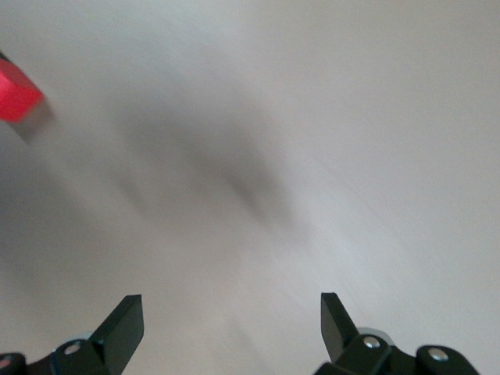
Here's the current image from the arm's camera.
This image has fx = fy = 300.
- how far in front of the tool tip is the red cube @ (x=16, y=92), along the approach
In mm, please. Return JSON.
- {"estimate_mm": 95}
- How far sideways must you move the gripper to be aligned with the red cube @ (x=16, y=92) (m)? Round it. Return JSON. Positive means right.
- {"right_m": -0.18}
